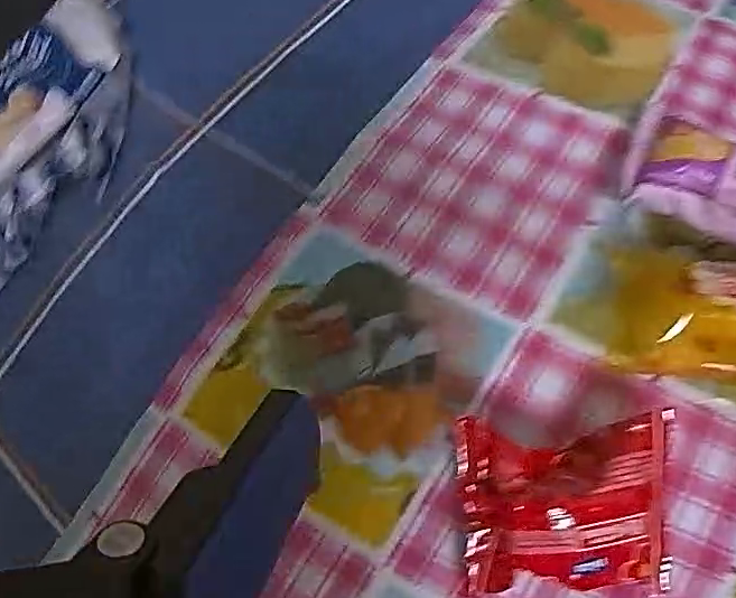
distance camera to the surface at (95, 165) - 38cm
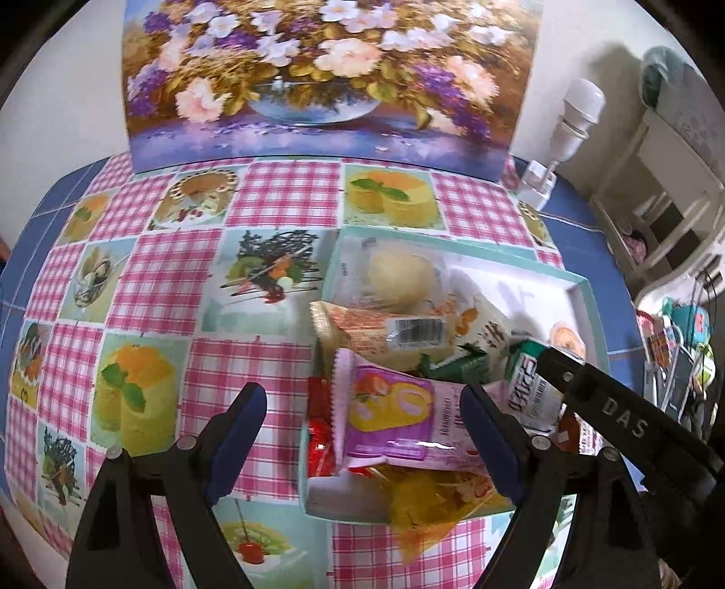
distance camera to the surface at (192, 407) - 19cm
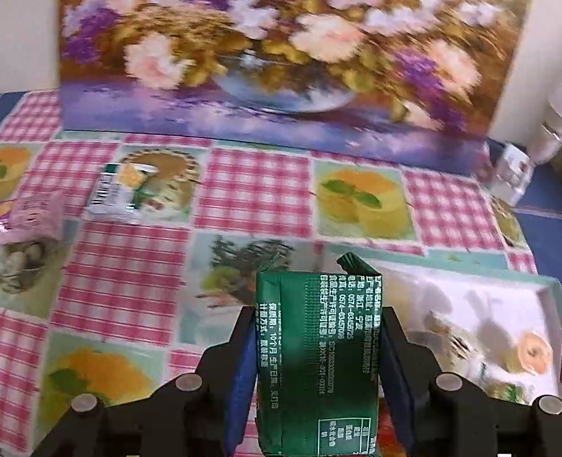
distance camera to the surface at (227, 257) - 34cm
